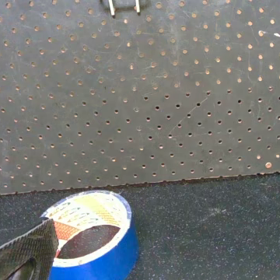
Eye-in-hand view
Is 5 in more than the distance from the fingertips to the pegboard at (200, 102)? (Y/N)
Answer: N
